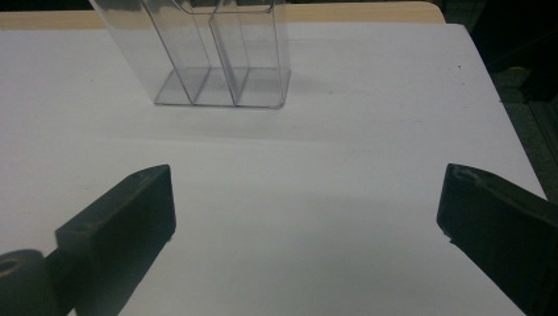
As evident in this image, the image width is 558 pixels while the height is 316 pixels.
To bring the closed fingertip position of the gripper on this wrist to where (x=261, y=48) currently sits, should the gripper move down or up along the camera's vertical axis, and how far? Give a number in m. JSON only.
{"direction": "up", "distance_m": 0.084}

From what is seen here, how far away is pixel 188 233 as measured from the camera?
189 mm

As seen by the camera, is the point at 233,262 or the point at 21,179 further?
the point at 21,179

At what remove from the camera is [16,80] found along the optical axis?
0.333 m

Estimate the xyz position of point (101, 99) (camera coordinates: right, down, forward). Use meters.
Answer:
(-0.180, -0.059, 0.291)

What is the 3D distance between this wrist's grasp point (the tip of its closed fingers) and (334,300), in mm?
87

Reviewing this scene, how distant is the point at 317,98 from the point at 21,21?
1.736ft

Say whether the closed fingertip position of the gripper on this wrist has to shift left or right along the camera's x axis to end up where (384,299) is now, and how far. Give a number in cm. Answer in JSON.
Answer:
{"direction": "right", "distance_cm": 4.9}

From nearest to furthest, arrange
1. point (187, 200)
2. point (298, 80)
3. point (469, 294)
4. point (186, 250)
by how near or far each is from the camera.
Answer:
point (469, 294), point (186, 250), point (187, 200), point (298, 80)

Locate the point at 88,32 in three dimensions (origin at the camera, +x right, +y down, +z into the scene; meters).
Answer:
(-0.259, -0.171, 0.388)

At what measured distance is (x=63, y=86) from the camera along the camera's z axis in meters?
0.314

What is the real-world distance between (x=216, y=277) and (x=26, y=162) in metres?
0.208

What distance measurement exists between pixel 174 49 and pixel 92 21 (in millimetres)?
339

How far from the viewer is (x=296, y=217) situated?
0.188 meters

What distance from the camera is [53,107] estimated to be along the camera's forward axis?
0.292 m

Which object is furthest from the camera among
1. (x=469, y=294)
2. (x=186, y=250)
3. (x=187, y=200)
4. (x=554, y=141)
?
(x=554, y=141)

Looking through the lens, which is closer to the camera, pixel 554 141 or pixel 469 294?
pixel 469 294

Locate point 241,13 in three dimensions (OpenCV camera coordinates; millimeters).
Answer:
(-24, -92, 181)

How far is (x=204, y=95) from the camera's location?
0.253 m

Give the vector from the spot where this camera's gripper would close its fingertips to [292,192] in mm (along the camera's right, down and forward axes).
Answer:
(1, 18, 87)

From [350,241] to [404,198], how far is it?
0.158ft

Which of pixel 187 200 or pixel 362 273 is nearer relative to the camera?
pixel 362 273

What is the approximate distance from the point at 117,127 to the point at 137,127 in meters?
0.020

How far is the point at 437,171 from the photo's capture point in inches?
7.78

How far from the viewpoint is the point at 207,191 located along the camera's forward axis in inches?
8.20

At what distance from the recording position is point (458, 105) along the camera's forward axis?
0.759 feet

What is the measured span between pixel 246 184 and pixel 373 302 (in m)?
0.109
